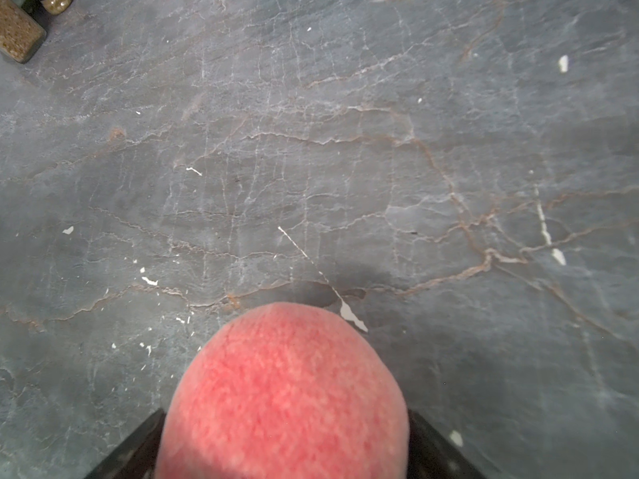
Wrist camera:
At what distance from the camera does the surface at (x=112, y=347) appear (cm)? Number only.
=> 14.9
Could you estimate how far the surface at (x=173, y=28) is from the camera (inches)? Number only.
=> 9.0
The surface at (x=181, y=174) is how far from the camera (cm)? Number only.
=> 17.7
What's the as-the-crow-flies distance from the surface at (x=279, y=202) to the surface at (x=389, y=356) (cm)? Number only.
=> 9.2
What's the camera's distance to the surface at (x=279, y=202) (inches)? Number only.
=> 6.1
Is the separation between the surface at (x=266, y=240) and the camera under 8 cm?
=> no
